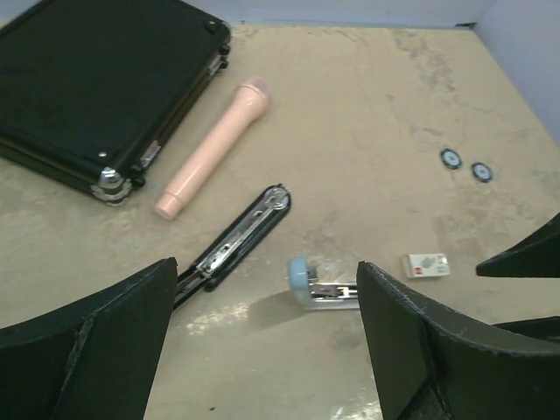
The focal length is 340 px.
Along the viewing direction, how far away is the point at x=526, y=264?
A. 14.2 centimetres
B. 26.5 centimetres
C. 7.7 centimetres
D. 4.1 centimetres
B
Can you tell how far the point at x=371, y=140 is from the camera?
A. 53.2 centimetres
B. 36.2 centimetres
A
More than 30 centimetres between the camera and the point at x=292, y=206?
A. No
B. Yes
B
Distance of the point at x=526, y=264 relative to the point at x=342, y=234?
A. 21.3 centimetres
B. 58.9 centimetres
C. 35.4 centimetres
A
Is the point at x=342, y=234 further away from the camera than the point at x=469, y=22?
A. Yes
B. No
B
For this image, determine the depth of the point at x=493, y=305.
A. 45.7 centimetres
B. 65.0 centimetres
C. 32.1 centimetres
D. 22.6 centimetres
A
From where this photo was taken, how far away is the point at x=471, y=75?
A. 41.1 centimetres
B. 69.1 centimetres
B
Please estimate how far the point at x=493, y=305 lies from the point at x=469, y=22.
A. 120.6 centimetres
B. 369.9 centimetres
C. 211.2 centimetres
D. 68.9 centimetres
D
